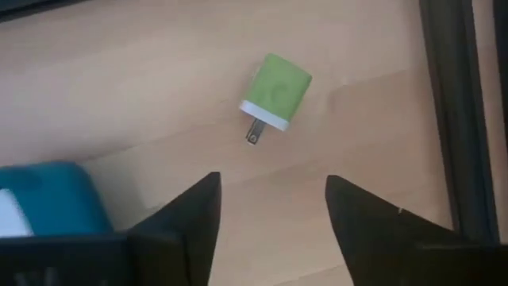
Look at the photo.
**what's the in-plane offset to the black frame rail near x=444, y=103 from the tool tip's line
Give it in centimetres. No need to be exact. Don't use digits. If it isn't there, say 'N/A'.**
thirteen centimetres right, two centimetres up

